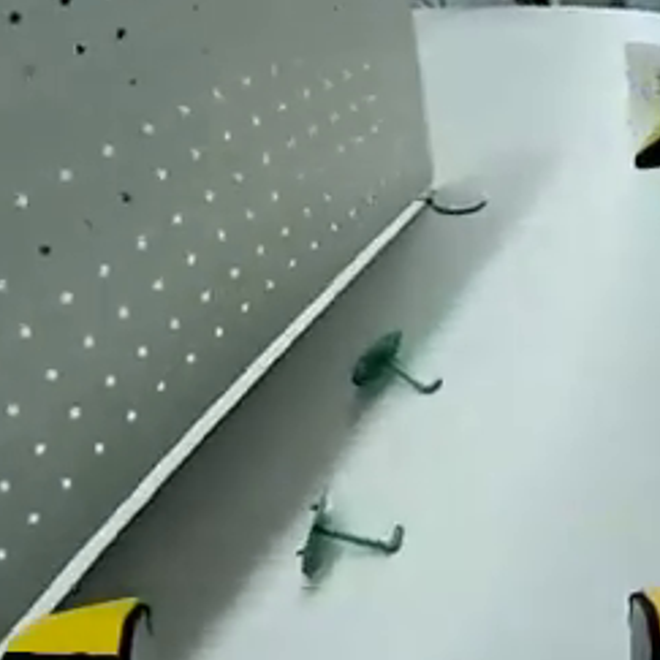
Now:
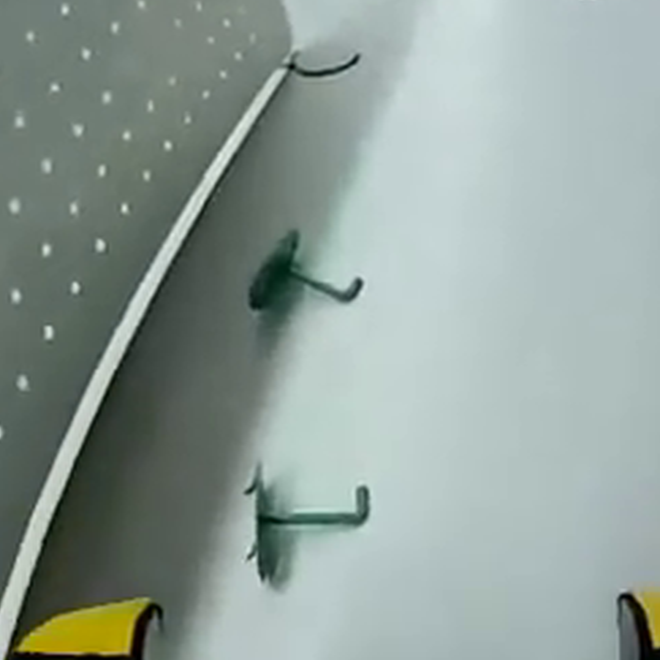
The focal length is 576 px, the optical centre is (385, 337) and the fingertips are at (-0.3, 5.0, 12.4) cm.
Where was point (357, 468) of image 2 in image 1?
[401, 514]
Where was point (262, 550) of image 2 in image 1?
[309, 552]
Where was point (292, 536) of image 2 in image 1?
[336, 549]
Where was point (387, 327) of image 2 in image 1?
[453, 418]
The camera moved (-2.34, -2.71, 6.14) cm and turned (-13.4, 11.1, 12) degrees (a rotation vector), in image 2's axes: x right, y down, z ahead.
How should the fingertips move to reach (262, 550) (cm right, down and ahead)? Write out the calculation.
In image 1: (309, 552)
Lens distortion: large, but it mostly cancels out here
With the camera's turn undone = (309, 552) rotated by (13.4, -11.1, -12) degrees = (232, 436)
Disparity in y = 436 - 550 = -114 px
Pixels from centre = 436 - 337 = 99 px
Depth = (focal length * move down - pixels from centre * move ahead) / disparity = (576 * (-2.71) - 99 * 6.14) / (-114) = (-1560.96 - 607.86) / (-114) = -2168.82 / (-114) = 19.0 cm
Right of the camera ~ -4.4 cm
Down from the camera ~ 7.5 cm
From the fingertips = (right, down, depth) - fingertips = (-4.4, 7.5, 19.0) - (-0.3, 5.0, 12.4) = (-4.1, 2.5, 6.6) cm
Between the fingers? no
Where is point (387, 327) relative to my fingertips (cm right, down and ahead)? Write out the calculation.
In image 1: (453, 418)
Lens distortion: small
With the camera's turn undone = (453, 418) rotated by (13.4, -11.1, -12) degrees = (342, 279)
Disparity in y = 279 - 327 = -48 px
Pixels from centre = 279 - 337 = -58 px
Depth = (focal length * move down - pixels from centre * move ahead) / disparity = (576 * (-2.71) - (-58) * 6.14) / (-48) = (-1560.96 - (-356.12)) / (-48) = -1204.84 / (-48) = 25.1 cm
Right of the camera = (x - centre x) * depth / focal length = (387 - 385) * 25.1 / 576 = 0.1 cm
Down from the camera = (y - centre y) * depth / focal length = (327 - 337) * 25.1 / 576 = -0.4 cm
From the fingertips = (right, down, depth) - fingertips = (0.1, -0.4, 25.1) - (-0.3, 5.0, 12.4) = (0.4, -5.4, 12.7) cm
Between the fingers? no
